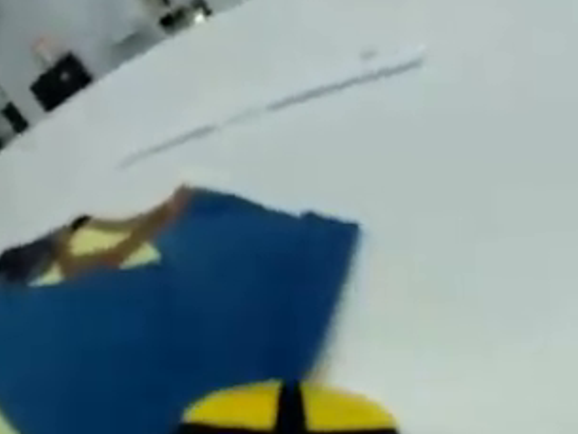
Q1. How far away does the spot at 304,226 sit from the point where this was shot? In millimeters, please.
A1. It's 181 mm away.

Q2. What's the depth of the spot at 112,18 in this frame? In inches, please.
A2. The depth is 98.2 in.

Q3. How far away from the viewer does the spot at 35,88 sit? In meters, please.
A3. Estimated at 2.224 m.

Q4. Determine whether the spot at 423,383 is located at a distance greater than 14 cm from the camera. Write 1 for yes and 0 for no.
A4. 0

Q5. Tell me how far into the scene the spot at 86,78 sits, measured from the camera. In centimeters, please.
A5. The camera is 232.7 cm from the spot at 86,78.

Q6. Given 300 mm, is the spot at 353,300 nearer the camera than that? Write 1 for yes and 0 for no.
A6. 1

